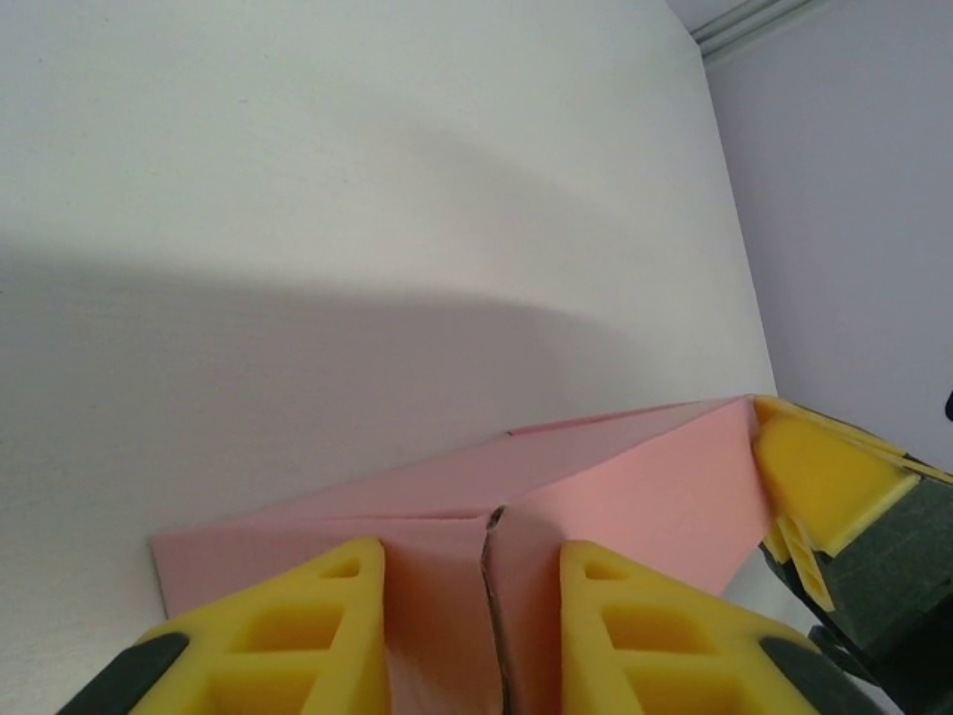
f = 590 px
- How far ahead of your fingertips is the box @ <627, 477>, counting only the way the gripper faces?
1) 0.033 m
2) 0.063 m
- 1
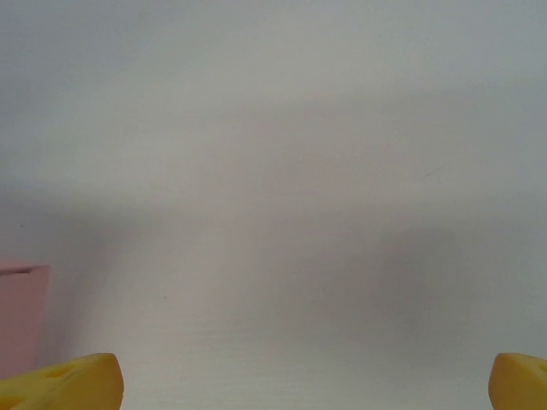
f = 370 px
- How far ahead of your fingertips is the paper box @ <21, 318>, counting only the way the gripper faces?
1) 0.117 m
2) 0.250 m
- 1
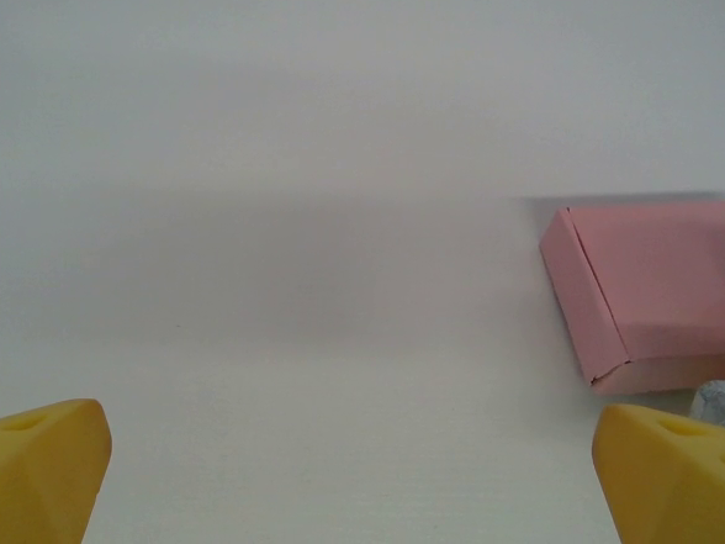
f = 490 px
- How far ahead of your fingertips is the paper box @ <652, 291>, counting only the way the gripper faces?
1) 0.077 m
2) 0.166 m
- 2
